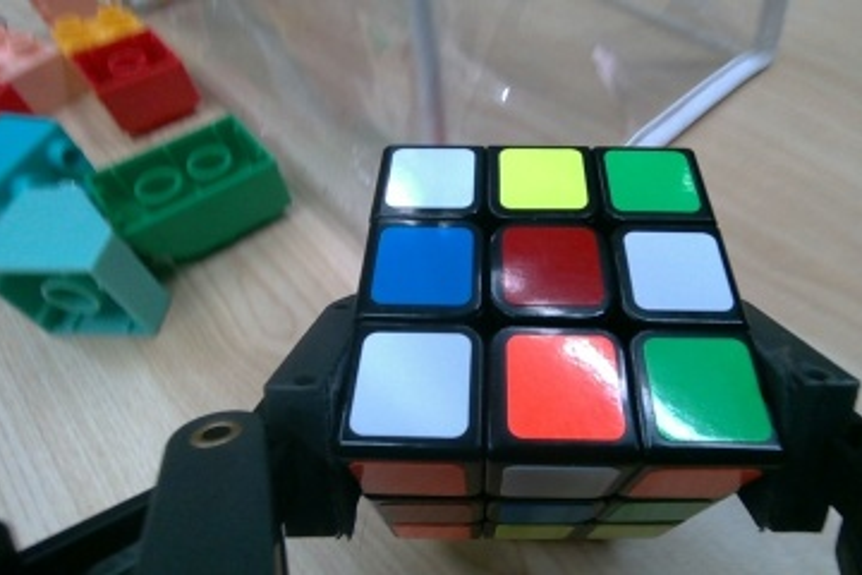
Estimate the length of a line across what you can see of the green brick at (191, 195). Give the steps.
True size ≈ 3.7 cm
Edges: (167, 142), (214, 247)
Apparent size = √((214 - 167)² + (247 - 142)²) = 115 px
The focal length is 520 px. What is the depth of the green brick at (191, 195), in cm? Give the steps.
Depth = focal length × true size / apparent size = 520 × 3.7 / 115 = 16.7 cm
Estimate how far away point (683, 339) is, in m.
0.071
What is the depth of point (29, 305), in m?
0.138
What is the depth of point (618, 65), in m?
0.234
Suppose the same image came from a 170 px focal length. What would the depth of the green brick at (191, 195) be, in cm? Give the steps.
Depth = focal length × true size / apparent size = 170 × 3.7 / 115 = 5.5 cm
